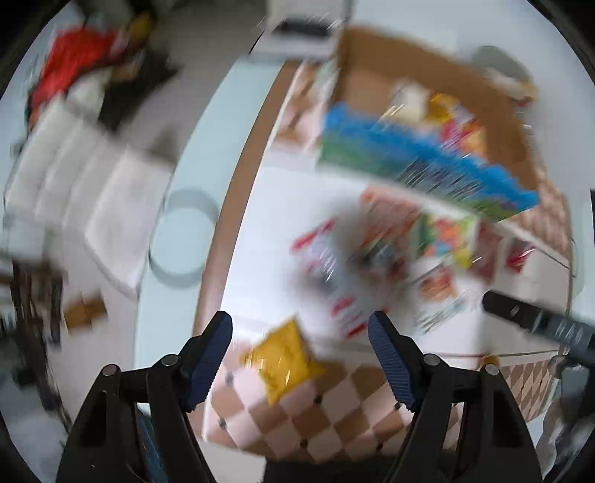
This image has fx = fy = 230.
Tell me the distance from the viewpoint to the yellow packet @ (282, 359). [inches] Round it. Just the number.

10

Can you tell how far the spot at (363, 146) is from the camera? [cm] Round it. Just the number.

21

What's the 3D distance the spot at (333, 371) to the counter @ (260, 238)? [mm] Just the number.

195

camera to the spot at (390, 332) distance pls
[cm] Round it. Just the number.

9

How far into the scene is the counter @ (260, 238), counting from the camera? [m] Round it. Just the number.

0.29

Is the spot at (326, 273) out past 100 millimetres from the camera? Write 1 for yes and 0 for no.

1

